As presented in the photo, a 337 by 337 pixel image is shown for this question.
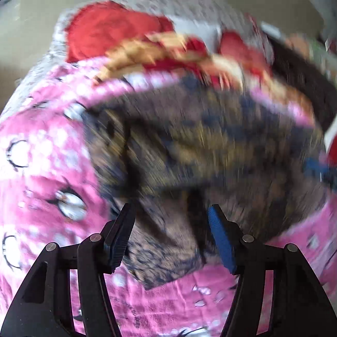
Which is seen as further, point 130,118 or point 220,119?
point 220,119

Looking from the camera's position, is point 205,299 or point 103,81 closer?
point 205,299

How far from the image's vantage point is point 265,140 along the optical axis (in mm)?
231

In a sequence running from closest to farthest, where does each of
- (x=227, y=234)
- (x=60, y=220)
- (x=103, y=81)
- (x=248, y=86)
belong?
(x=227, y=234), (x=60, y=220), (x=103, y=81), (x=248, y=86)

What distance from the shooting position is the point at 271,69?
0.704 m

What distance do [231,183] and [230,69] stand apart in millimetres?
257

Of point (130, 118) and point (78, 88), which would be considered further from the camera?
point (78, 88)

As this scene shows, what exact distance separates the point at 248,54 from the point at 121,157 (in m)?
0.931

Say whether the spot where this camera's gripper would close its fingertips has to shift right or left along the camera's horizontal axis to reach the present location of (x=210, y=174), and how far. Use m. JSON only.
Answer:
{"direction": "right", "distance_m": 0.049}

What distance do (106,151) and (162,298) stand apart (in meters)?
0.176

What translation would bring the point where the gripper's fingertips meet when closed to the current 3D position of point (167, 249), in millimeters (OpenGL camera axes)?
(-3, -45, -15)

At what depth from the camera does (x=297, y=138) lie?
0.252 metres

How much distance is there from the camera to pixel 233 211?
0.177m

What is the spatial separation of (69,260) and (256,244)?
95mm

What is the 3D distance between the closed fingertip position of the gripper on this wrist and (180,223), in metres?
0.035

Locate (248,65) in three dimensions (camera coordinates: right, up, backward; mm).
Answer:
(260, 337, -391)

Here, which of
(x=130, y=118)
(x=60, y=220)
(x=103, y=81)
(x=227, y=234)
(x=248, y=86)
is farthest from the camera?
(x=248, y=86)

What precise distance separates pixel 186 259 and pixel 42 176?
0.655ft

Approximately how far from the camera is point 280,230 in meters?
0.189

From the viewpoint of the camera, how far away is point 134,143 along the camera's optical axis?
168 mm

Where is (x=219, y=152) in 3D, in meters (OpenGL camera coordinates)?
(0.066, 0.021, -0.200)

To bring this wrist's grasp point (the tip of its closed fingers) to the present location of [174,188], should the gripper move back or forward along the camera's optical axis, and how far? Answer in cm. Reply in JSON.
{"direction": "forward", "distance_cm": 4.2}

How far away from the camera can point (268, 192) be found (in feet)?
0.655

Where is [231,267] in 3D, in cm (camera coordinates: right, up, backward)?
(3.0, -4.7, -6.1)

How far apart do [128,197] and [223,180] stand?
11.5 centimetres

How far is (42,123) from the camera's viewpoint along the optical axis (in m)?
0.174

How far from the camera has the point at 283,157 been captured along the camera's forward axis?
233 millimetres
